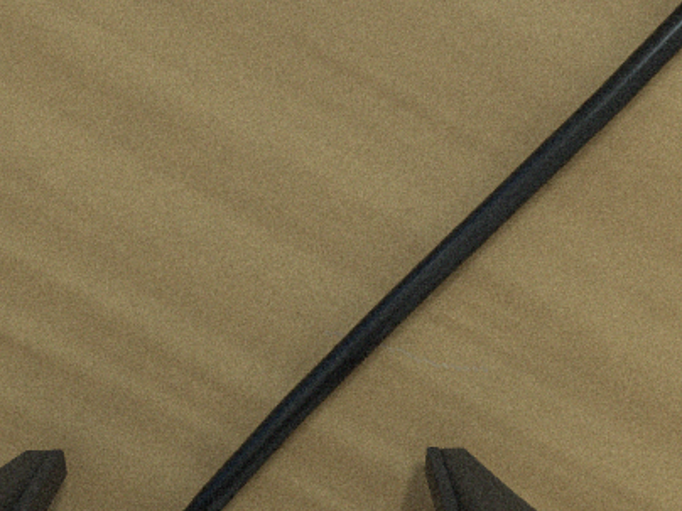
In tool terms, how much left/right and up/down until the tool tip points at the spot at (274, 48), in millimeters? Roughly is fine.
4 mm to the right, 59 mm up
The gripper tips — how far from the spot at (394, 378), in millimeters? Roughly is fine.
26 mm
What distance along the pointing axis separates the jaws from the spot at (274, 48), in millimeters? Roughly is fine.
21 mm
